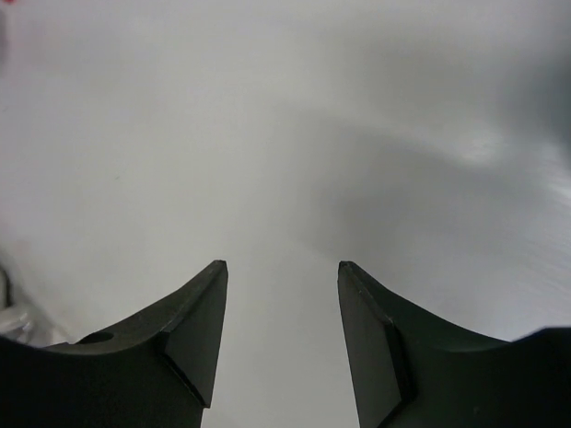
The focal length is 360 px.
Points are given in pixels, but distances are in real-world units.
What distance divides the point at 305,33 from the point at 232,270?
20.8cm

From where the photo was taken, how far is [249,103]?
11.61 inches

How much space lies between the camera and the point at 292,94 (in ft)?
0.896

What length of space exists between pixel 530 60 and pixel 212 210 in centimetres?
26.0

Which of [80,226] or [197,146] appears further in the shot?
[80,226]

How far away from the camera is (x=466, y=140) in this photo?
0.716 ft

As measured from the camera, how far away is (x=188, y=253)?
365mm

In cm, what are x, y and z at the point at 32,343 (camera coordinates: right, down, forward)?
(-40.1, 20.6, 57.0)

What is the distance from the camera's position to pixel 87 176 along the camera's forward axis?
431 millimetres

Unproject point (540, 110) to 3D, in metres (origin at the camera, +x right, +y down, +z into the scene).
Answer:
(0.140, -0.057, 0.197)

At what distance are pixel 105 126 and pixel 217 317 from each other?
34.8cm

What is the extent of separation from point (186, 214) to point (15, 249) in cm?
40.2

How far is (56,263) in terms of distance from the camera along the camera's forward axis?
1.676 ft

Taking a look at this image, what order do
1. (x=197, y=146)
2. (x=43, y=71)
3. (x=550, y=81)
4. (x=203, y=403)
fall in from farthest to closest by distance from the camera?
(x=43, y=71) → (x=197, y=146) → (x=550, y=81) → (x=203, y=403)

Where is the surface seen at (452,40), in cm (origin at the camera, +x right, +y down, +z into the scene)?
(9.9, -10.3, 21.3)

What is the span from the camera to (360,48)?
24.1 cm

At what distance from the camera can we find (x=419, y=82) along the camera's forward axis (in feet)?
0.741

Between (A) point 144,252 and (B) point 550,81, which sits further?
(A) point 144,252

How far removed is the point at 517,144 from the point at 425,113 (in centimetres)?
5.5

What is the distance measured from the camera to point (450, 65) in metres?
0.215

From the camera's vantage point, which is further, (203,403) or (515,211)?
(515,211)

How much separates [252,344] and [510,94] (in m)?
0.285

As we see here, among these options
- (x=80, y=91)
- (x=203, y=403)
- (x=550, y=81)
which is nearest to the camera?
(x=203, y=403)
